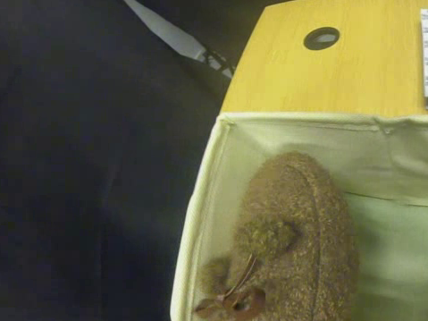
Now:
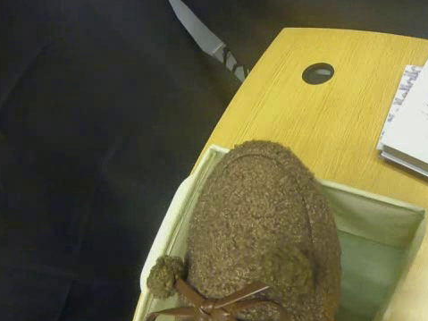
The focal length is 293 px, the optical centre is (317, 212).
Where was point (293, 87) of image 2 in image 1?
[297, 58]
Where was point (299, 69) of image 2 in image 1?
[298, 39]
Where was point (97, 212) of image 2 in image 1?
[110, 248]
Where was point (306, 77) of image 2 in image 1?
[309, 45]
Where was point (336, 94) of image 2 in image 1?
[350, 54]
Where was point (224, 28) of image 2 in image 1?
[199, 26]
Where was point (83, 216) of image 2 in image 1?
[95, 256]
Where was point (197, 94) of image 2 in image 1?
[187, 100]
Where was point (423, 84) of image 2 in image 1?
out of view
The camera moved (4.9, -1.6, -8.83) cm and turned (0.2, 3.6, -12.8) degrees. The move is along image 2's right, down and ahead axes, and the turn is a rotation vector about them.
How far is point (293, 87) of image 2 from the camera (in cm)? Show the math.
Match in image 1: (297, 58)
Lens distortion: too large to triangulate
Depth ≈ 48.0 cm
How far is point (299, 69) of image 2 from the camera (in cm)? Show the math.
Match in image 1: (298, 39)
Lens distortion: too large to triangulate
Depth ≈ 49.2 cm
